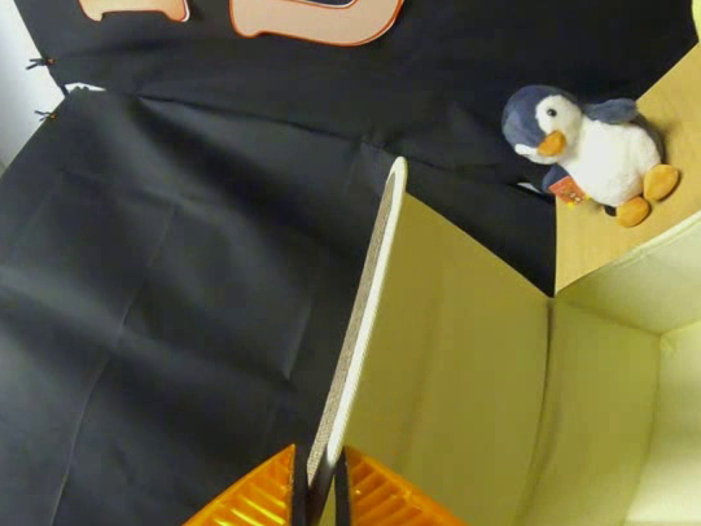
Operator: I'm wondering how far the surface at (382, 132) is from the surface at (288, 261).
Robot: Around 0.394 metres.
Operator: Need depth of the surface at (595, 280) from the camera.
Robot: Around 0.272 metres.
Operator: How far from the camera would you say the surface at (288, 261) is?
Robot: Around 0.873 metres.
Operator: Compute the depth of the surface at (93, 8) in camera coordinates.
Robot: Around 0.680 metres.
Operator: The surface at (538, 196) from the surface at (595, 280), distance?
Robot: Around 0.692 metres.
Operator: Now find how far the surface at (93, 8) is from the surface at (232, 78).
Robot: Around 0.418 metres.
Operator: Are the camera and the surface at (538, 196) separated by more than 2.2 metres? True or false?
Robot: False.
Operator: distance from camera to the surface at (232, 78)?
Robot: Around 0.884 metres.
